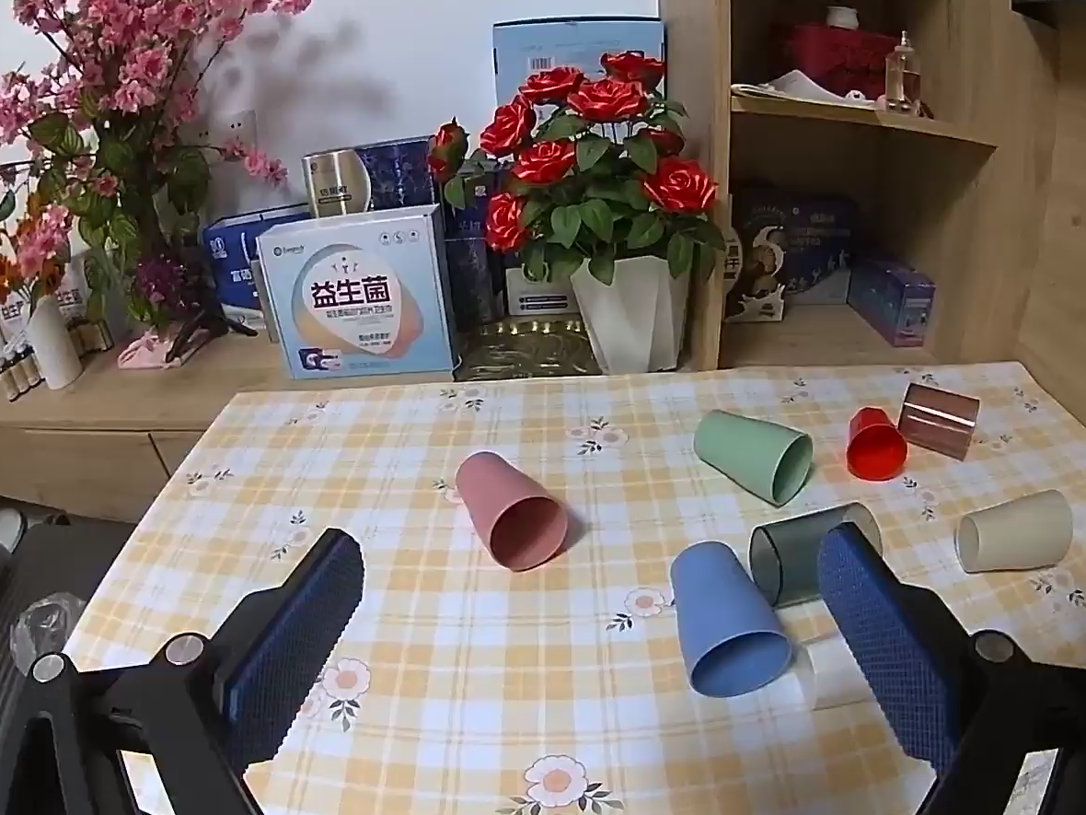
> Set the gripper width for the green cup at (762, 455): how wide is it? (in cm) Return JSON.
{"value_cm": 6.4}
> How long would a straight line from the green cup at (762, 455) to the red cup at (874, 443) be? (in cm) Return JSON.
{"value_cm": 15.3}
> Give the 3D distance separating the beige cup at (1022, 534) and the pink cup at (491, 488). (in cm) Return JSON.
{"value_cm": 46.8}
